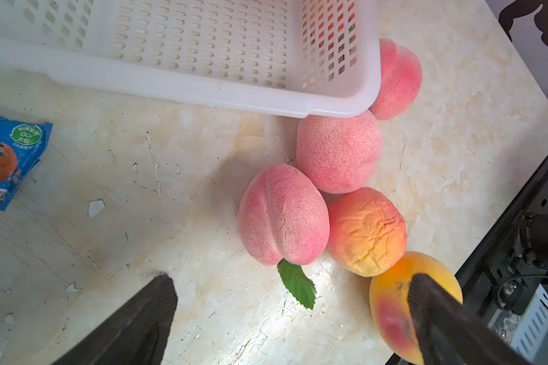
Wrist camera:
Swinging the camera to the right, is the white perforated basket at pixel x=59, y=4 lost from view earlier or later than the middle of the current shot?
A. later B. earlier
B
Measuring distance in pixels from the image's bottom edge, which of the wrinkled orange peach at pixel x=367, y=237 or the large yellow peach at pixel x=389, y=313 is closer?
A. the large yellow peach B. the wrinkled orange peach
A
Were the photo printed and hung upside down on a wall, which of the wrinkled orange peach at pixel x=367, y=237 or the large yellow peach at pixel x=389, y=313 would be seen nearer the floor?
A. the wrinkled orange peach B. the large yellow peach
A
